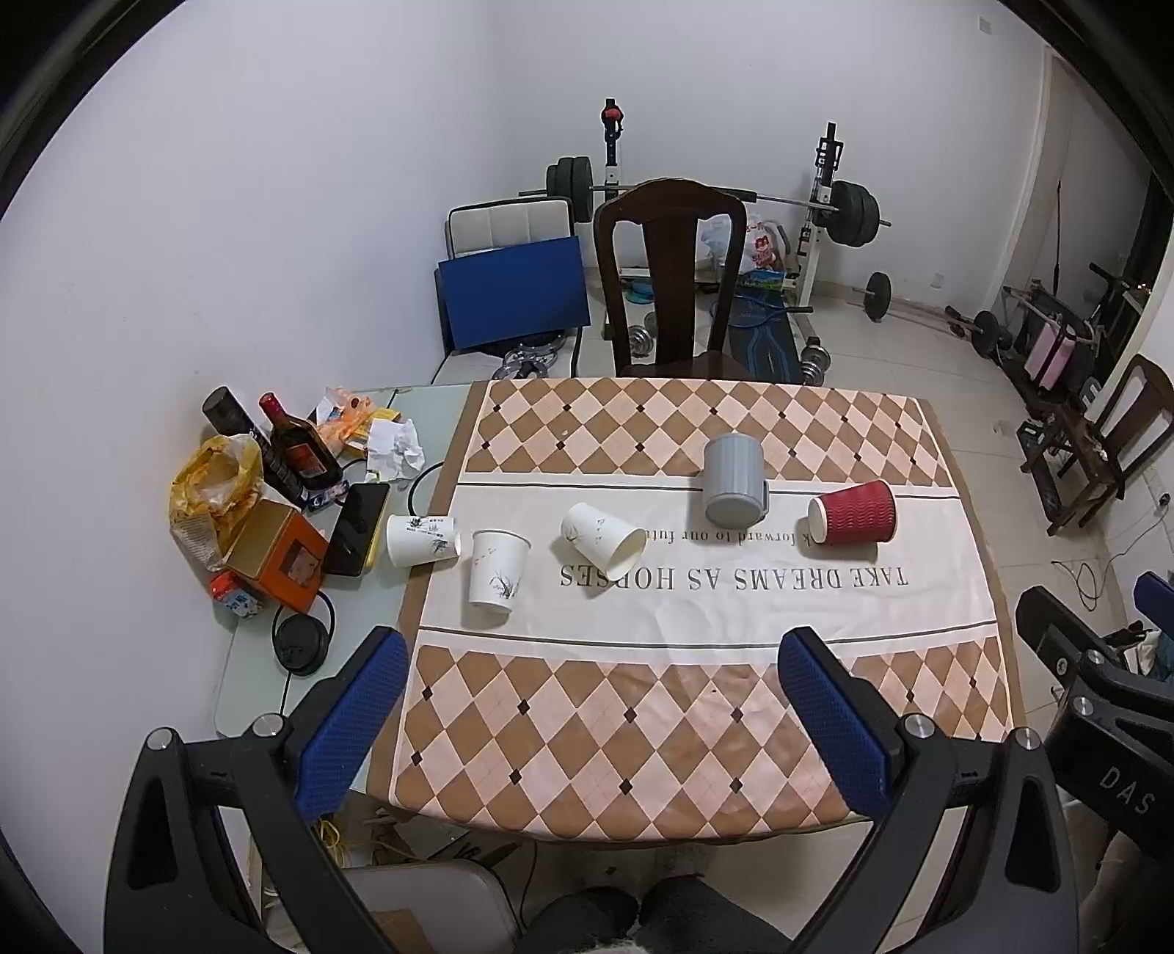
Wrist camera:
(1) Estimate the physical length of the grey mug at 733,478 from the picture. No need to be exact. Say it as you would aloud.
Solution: fourteen centimetres
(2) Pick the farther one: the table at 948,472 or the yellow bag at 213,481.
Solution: the table
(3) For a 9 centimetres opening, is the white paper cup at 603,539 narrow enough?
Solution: yes
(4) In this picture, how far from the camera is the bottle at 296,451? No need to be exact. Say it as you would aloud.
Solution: sixty-five centimetres
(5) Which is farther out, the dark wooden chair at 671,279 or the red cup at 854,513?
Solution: the dark wooden chair
